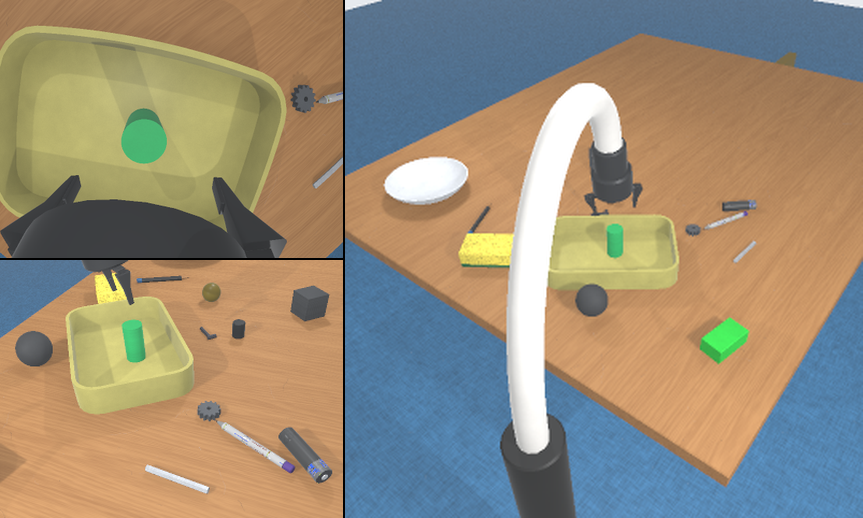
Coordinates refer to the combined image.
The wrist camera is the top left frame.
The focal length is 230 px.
What translation, sideways and vertical only, points the jaws at the gear, in meters? right: 0.159 m, up: 0.016 m
Which vertical way does the arm shift, in its camera's picture, to aim straight at the tray? up
distance from camera to the gear, in meters? 0.215 m
How should I move — left/right, up/down — so the gripper aims at the cylinder, in meters? left: 0.005 m, up: 0.003 m
Ignoring left-right and up-down, how far ahead of the fingers along the tool axis is the driver bit, in meters? 0.119 m
Tell me whether the jaws would still fall short of the cylinder once pushed 0.075 m along their axis. no
